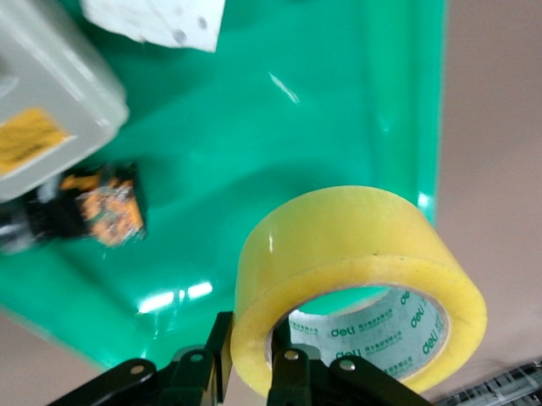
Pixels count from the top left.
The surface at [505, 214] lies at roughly 0.306 metres from the camera.
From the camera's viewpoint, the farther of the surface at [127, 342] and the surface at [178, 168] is the surface at [127, 342].
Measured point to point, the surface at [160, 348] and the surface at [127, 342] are 0.030 metres apart.
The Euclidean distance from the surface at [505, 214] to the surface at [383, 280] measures 0.258 metres.
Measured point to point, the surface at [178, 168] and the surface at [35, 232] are 0.077 metres apart.
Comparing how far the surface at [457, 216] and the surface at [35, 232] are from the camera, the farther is the surface at [457, 216].
